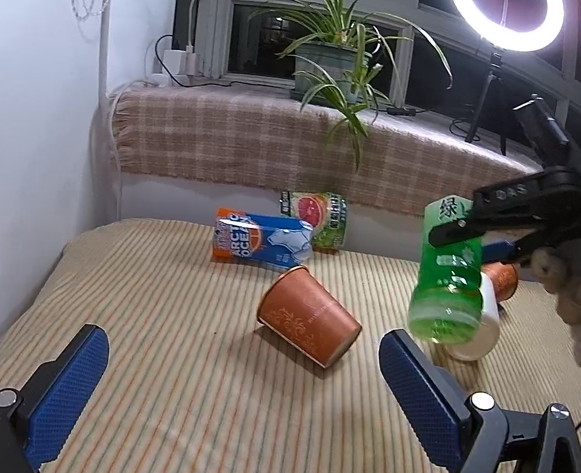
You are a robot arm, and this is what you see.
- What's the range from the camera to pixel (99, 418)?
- 192 mm
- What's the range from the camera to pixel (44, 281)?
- 354 mm
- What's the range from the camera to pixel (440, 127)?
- 624 mm
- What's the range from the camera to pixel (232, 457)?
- 198 mm
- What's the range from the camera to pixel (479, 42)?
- 997 mm
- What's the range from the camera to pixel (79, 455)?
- 158 mm
